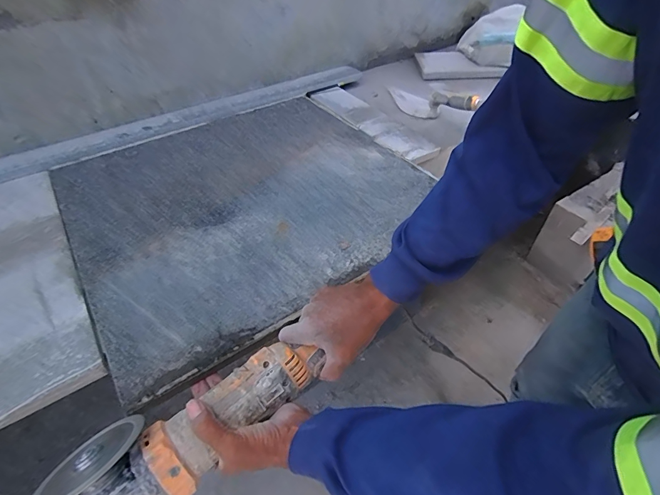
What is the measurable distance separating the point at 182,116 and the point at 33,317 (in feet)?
1.847

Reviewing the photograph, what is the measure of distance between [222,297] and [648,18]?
1.643ft

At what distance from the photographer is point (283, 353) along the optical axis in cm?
43.4

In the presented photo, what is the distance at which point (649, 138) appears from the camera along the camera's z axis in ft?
0.839

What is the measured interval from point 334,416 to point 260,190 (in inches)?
17.72

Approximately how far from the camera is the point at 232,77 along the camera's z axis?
976mm

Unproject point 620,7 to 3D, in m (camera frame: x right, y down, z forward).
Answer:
(0.193, -0.160, 0.253)

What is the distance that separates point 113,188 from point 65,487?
528 mm

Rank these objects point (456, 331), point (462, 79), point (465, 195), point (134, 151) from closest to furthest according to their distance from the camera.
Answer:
point (465, 195) → point (134, 151) → point (462, 79) → point (456, 331)

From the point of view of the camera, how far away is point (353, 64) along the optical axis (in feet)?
3.820

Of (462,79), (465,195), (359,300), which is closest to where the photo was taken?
(465,195)

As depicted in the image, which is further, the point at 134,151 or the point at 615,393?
the point at 134,151

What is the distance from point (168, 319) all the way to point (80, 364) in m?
0.111

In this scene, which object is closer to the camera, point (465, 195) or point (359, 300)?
point (465, 195)

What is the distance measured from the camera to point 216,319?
19.76 inches

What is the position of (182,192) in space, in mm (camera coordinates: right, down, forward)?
(-272, -101, 702)

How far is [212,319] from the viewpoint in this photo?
0.503 metres

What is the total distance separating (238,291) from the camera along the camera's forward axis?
53.7 cm

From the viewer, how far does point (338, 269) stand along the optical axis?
0.561 metres

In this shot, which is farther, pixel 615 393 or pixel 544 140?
pixel 615 393

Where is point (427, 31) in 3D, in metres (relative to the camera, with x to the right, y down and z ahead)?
(0.318, -0.700, 1.232)

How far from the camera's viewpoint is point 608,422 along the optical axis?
218mm

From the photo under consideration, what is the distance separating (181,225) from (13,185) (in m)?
0.389
